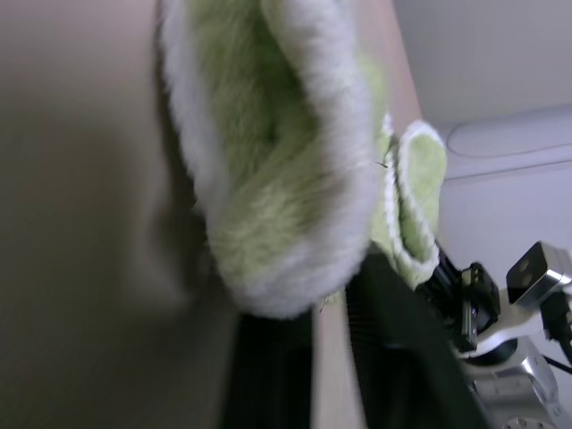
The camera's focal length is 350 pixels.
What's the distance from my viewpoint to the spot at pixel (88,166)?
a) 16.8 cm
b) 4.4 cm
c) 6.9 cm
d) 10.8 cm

c)

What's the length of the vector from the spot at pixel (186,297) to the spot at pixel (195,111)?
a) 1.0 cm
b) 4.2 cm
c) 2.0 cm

b)

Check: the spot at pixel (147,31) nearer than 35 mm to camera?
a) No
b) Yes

a)

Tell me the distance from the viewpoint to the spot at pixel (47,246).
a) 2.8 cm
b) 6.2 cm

b)

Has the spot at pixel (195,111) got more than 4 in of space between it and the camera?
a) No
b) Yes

a)

